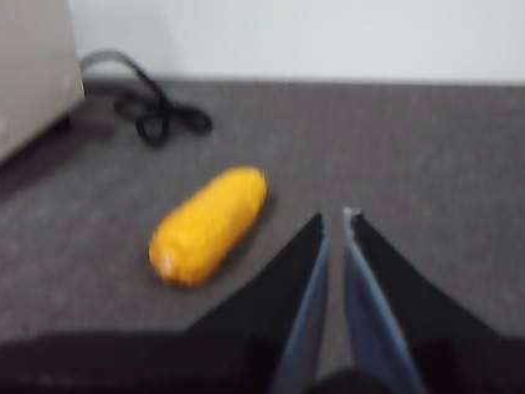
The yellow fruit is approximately forty-six millimetres in width.
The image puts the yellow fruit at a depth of three hundred sixty-nine millimetres.
